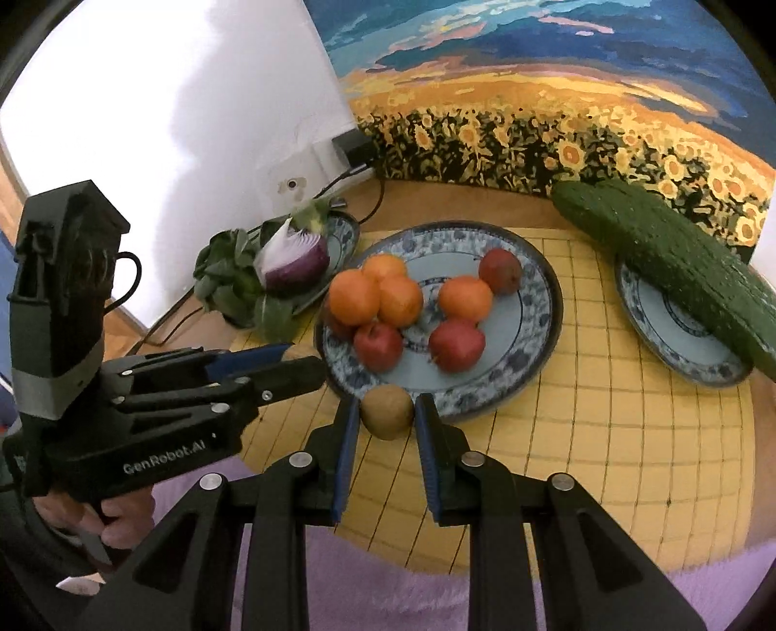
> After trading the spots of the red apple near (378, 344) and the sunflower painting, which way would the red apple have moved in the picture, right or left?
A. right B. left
A
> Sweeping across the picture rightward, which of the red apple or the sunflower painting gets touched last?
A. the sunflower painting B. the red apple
A
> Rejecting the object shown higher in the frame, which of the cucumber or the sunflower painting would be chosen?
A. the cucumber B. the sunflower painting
A
